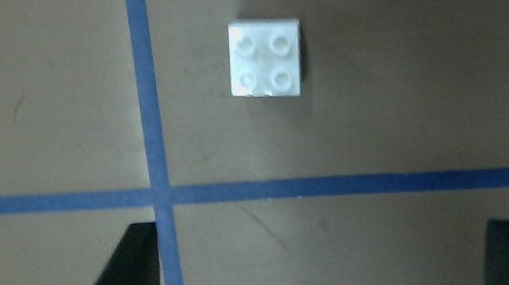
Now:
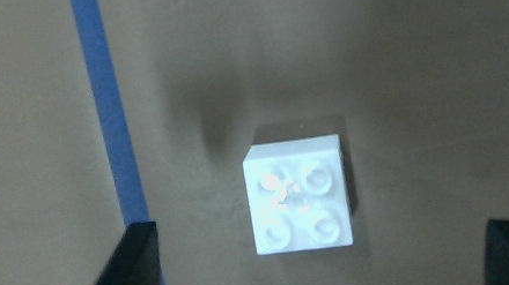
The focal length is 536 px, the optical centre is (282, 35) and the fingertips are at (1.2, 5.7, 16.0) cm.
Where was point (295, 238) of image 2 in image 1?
[259, 84]
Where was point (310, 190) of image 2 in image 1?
[274, 52]
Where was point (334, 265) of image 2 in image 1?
[286, 117]
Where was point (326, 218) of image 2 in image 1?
[283, 73]
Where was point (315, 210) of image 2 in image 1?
[275, 67]
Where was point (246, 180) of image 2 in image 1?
[230, 40]
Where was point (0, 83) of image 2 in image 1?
out of view
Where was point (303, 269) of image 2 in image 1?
[263, 115]
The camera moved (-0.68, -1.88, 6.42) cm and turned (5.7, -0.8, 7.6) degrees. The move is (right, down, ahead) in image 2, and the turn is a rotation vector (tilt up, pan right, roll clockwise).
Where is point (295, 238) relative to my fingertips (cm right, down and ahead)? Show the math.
In image 1: (259, 84)
Lens distortion: small
With the camera's turn undone = (259, 84) rotated by (-5.7, 0.8, -7.6) degrees = (277, 140)
Disparity in y = 140 - 238 = -98 px
Pixels from centre = 140 - 35 = 105 px
Depth = (focal length · move down - pixels from centre · move ahead) / disparity = (536 · (-1.88) - 105 · 6.42) / (-98) = (-1007.68 - 674.1) / (-98) = -1681.78 / (-98) = 17.2 cm
Right of the camera = (x - centre x) · depth / focal length = (295 - 282) · 17.2 / 536 = 0.4 cm
Down from the camera = (y - centre y) · depth / focal length = (238 - 35) · 17.2 / 536 = 6.5 cm
Offset = (right, down, depth) - fingertips = (0.4, 6.5, 17.2) - (1.2, 5.7, 16.0) = (-0.8, 0.8, 1.2) cm
Is that point where the fingertips would close? maybe
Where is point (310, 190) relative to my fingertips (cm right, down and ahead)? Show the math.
In image 1: (274, 52)
Lens distortion: small
With the camera's turn undone = (274, 52) rotated by (-5.7, 0.8, -7.6) degrees = (287, 106)
Disparity in y = 106 - 190 = -84 px
Pixels from centre = 106 - 35 = 71 px
Depth = (focal length · move down - pixels from centre · move ahead) / disparity = (536 · (-1.88) - 71 · 6.42) / (-84) = (-1007.68 - 455.82) / (-84) = -1463.5 / (-84) = 17.4 cm
Right of the camera = (x - centre x) · depth / focal length = (310 - 282) · 17.4 / 536 = 0.9 cm
Down from the camera = (y - centre y) · depth / focal length = (190 - 35) · 17.4 / 536 = 5.0 cm
Offset = (right, down, depth) - fingertips = (0.9, 5.0, 17.4) - (1.2, 5.7, 16.0) = (-0.3, -0.7, 1.4) cm
Is that point where the fingertips would close? no
